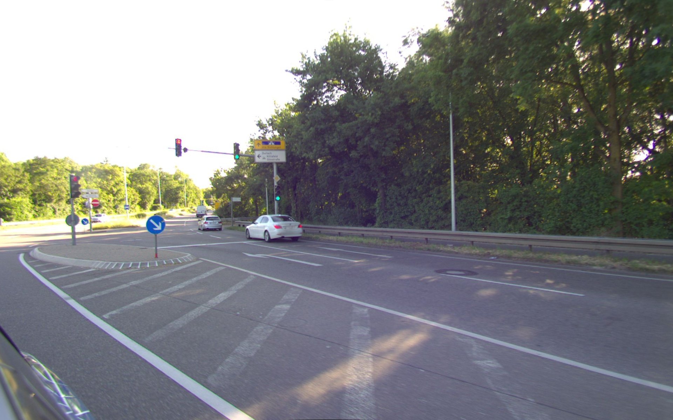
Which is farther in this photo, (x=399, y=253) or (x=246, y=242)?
(x=246, y=242)

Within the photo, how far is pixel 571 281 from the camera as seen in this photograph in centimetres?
745

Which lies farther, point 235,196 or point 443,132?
point 235,196

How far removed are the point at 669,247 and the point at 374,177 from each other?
13.3 metres

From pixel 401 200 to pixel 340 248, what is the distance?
18.3 ft

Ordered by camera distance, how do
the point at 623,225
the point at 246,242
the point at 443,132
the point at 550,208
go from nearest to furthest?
the point at 623,225 < the point at 550,208 < the point at 443,132 < the point at 246,242

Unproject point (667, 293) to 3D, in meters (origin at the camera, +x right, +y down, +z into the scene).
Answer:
(6.06, 1.49, 6.31)

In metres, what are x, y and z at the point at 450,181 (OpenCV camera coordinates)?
(5.93, -1.34, 17.47)

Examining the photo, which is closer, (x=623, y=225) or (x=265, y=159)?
(x=623, y=225)

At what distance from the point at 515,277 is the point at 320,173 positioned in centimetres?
1713

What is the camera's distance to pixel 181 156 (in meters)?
22.5

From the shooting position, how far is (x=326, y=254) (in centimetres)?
1337

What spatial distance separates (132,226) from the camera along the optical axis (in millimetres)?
39979

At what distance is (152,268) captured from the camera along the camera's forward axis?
10.3 meters

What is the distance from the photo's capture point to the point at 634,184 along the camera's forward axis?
460 inches

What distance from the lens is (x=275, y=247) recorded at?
16.2 metres

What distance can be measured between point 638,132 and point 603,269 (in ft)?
27.7

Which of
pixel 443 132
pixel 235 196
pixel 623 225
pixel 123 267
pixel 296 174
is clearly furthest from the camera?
pixel 235 196

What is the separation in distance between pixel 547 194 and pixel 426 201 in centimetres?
563

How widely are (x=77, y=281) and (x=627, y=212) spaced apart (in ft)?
54.4

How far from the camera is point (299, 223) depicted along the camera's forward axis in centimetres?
1738

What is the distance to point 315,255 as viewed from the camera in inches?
513

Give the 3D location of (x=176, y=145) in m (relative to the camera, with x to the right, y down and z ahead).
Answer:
(-9.85, -3.96, 22.23)
